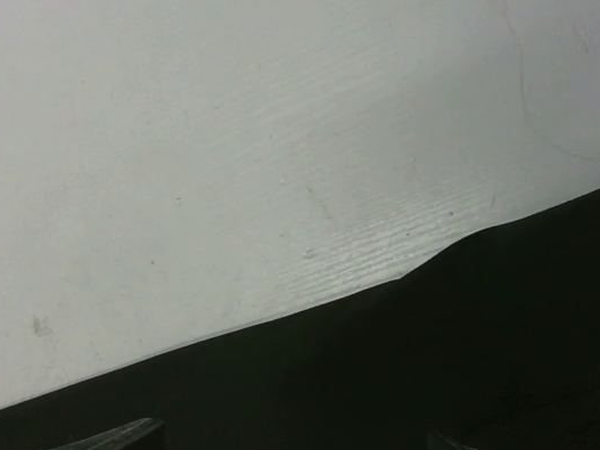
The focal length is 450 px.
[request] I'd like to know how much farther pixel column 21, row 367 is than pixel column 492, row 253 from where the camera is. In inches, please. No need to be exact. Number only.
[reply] 5
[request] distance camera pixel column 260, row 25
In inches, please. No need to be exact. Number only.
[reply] 8
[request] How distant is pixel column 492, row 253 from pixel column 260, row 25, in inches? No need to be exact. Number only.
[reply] 6
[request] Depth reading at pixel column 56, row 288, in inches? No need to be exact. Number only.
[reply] 11
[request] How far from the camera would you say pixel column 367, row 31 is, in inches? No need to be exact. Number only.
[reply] 7
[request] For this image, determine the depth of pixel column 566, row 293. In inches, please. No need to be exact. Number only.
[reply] 6
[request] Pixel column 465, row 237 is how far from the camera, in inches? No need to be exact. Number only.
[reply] 7
